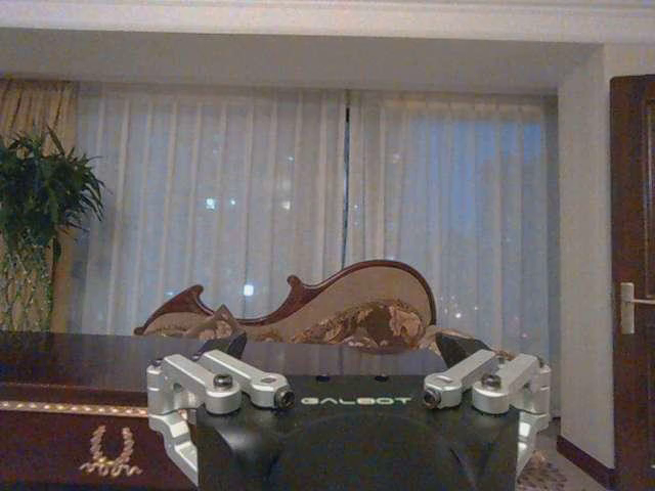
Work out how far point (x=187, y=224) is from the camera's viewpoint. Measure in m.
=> about 2.98 meters
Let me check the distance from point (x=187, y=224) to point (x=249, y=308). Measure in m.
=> about 0.78 meters
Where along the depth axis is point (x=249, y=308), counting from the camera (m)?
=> about 2.94 meters
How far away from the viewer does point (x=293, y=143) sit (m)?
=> about 3.00 meters
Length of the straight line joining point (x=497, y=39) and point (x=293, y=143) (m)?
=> about 1.49 meters
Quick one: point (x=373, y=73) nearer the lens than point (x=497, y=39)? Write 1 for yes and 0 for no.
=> 0
